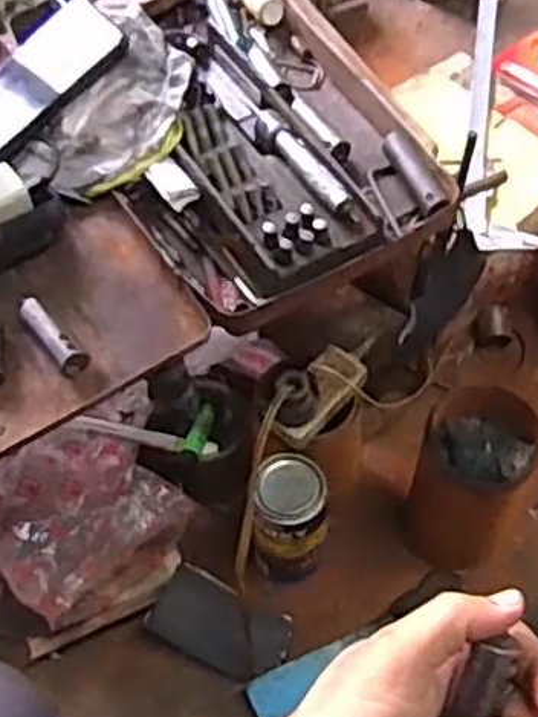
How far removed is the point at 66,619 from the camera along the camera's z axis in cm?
85.4

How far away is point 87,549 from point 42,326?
0.246 metres

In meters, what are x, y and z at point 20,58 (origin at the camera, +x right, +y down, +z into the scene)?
(-0.188, -0.226, 0.729)

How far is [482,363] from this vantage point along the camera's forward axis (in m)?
1.021

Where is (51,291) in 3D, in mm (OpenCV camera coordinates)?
(-150, -44, 639)

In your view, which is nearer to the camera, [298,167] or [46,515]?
[298,167]

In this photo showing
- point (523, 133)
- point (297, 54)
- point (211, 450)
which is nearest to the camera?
point (297, 54)

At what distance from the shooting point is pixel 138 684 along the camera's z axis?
853 mm

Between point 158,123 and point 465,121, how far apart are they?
430 millimetres

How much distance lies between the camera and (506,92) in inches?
40.34

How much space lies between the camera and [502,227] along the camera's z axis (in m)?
0.899

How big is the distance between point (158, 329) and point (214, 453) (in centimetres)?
26.5

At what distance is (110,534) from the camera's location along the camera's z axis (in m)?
0.776

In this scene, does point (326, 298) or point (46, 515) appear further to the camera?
point (326, 298)

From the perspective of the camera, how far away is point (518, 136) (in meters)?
0.976

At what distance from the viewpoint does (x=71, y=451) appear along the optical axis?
2.725ft

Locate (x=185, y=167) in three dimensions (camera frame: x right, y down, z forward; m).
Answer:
(-0.058, -0.135, 0.664)

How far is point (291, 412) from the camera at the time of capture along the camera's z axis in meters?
0.775

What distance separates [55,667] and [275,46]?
60.2cm

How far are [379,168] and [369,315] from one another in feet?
0.903

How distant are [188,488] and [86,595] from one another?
0.144 metres

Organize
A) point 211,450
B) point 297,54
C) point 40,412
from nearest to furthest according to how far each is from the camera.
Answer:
point 40,412 < point 297,54 < point 211,450
